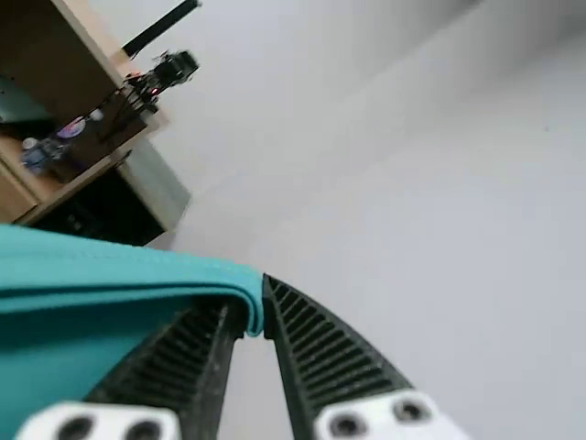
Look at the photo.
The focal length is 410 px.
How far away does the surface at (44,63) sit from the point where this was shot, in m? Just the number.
1.116
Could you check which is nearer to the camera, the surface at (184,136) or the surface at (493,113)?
surface at (493,113)
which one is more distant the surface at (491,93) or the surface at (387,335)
surface at (491,93)
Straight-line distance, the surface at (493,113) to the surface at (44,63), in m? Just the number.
1.167
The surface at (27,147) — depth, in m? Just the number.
1.014
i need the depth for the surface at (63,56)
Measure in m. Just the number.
1.115
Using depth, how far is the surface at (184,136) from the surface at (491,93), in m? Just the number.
1.041
